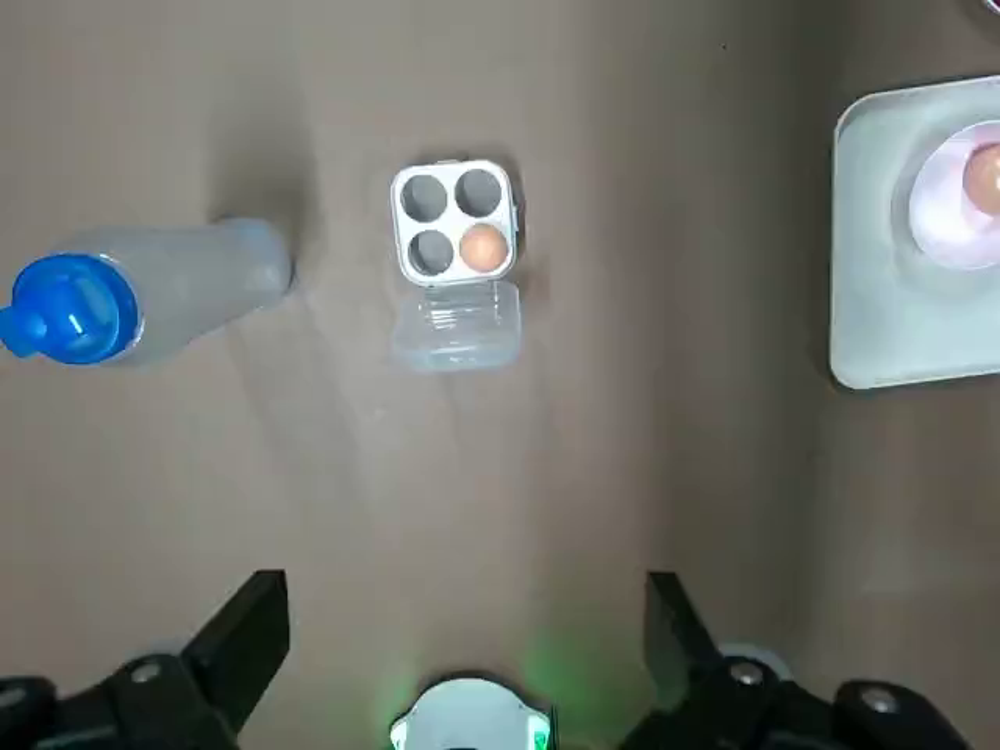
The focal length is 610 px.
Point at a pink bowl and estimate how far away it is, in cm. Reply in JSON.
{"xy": [950, 202], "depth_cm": 53.9}
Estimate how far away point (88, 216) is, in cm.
56.1
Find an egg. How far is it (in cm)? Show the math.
Location: (483, 252)
Edges: (469, 228), (496, 268)
Apparent size = √((496 - 469)² + (268 - 228)²) = 48 px
Actual size ≈ 4.1 cm
Depth = focal length × actual size / apparent size = 610 × 4.1 / 48 = 52.1 cm
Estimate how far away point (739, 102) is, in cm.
52.7
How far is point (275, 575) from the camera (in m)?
0.136
